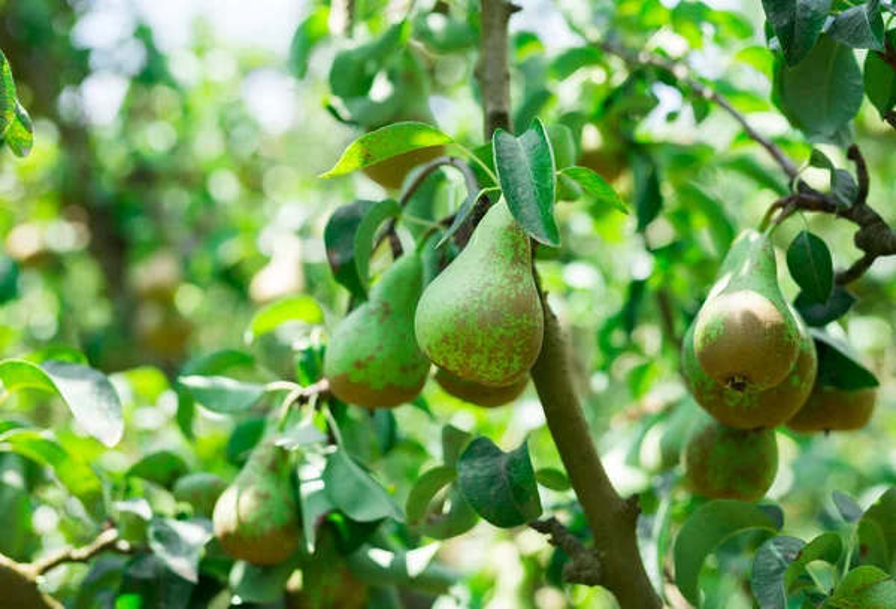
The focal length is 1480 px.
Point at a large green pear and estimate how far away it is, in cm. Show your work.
Location: (484, 306)
Endpoints: (471, 379), (504, 202)
Size in the image = sqrt((504 - 471)**2 + (379 - 202)**2) = 180 px
Actual size ~ 9.2 cm
Distance from the camera = focal length * actual size / size in the image = 1480 * 9.2 / 180 = 75.6 cm
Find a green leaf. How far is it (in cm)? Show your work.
Location: (387, 145)
Endpoints: (320, 175), (436, 129)
Size in the image = sqrt((436 - 320)**2 + (175 - 129)**2) = 125 px
Actual size ~ 6.7 cm
Distance from the camera = focal length * actual size / size in the image = 1480 * 6.7 / 125 = 79.3 cm
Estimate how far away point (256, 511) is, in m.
0.917
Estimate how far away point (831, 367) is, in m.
0.922
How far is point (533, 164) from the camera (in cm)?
75.9
